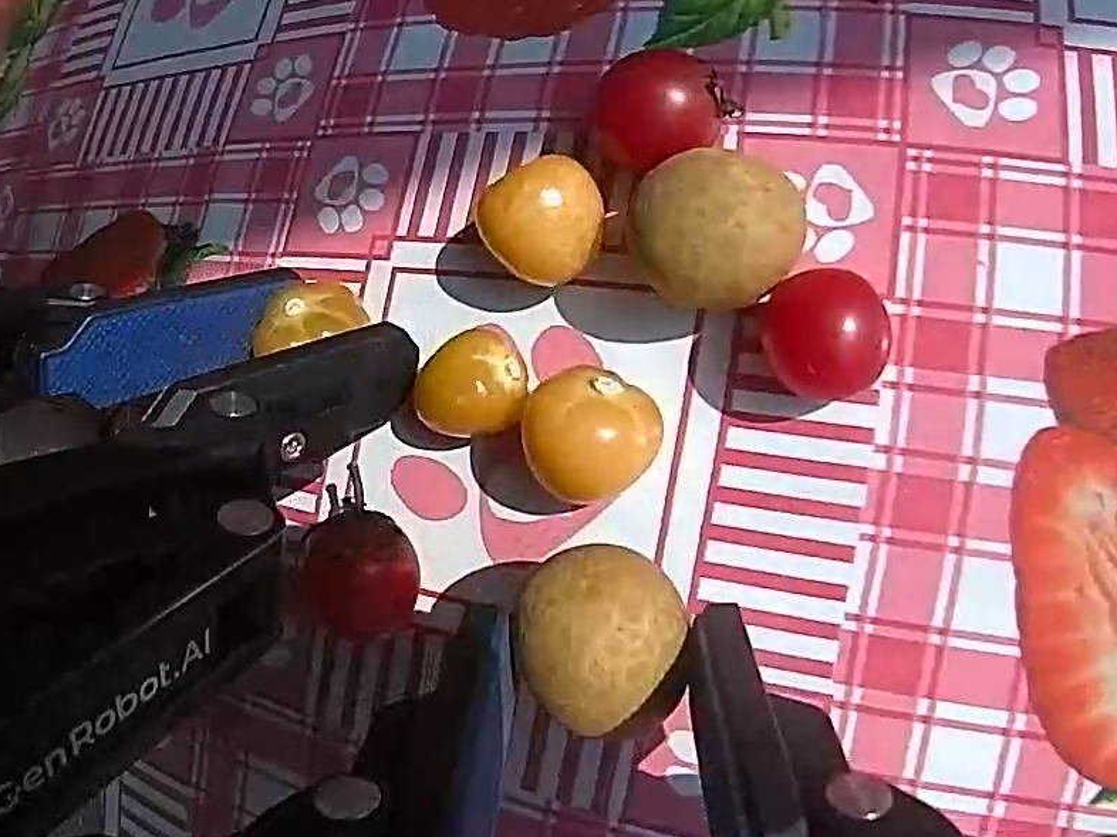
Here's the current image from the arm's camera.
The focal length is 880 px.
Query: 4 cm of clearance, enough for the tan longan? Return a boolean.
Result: True
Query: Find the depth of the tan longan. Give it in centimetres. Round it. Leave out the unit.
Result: 11
